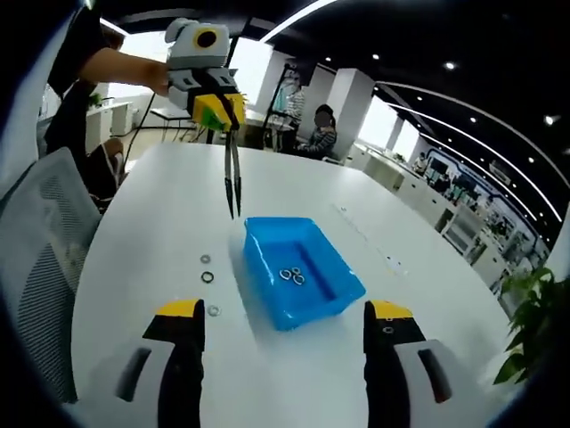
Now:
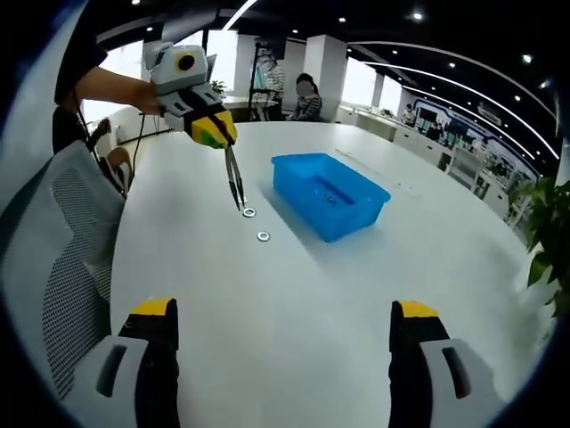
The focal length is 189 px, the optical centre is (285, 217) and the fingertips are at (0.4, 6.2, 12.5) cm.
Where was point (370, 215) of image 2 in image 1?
[336, 309]
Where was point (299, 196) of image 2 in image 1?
[263, 273]
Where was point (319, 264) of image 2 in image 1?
[266, 359]
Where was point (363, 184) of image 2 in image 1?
[340, 268]
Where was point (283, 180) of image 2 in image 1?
[252, 248]
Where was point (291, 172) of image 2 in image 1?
[261, 244]
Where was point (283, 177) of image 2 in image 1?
[252, 245]
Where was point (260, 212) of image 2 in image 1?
[218, 279]
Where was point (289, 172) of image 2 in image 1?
[259, 243]
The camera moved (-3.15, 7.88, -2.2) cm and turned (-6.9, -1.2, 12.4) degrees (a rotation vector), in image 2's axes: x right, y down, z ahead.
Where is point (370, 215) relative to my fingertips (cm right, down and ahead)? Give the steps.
In image 1: (336, 309)
Lens distortion: too large to triangulate
Depth by eye ≈ 24.7 cm
Right of the camera ≈ 12.0 cm
Down from the camera ≈ -0.3 cm
From the fingertips = (right, down, depth) - fingertips = (12.0, -0.3, 24.7) - (0.4, 6.2, 12.5) = (11.6, -6.5, 12.2) cm
Between the fingers? no
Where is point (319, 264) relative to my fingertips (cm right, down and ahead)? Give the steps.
In image 1: (266, 359)
Lens distortion: too large to triangulate
Depth by eye ≈ 20.5 cm
Right of the camera ≈ 3.8 cm
Down from the camera ≈ 5.2 cm
From the fingertips = (right, down, depth) - fingertips = (3.8, 5.2, 20.5) - (0.4, 6.2, 12.5) = (3.4, -1.0, 8.0) cm
Between the fingers? no
